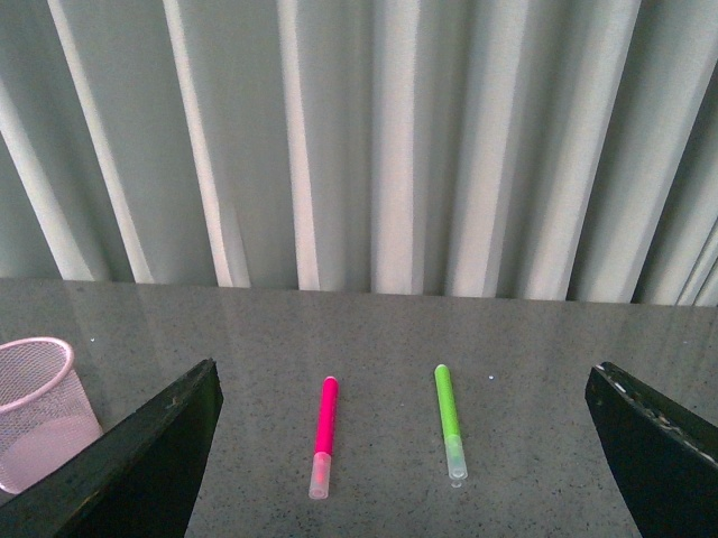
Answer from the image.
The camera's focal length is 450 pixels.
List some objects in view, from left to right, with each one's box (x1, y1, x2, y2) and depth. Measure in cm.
1. pink mesh cup: [0, 337, 102, 494], 33.1 cm
2. pink marker: [309, 377, 339, 499], 36.3 cm
3. green marker: [434, 364, 468, 488], 37.9 cm

